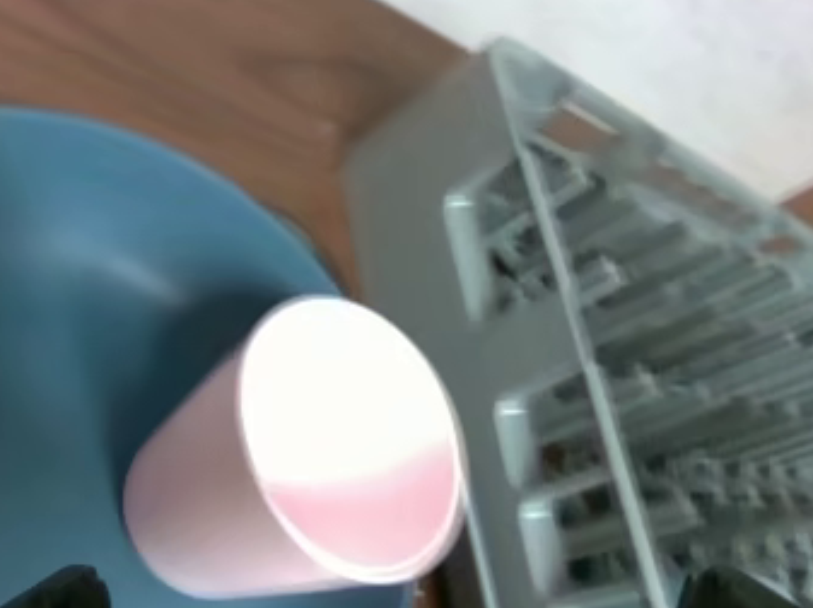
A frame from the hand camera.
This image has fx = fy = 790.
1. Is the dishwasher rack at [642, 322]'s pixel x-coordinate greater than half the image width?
yes
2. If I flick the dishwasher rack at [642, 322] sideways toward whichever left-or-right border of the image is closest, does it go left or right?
right
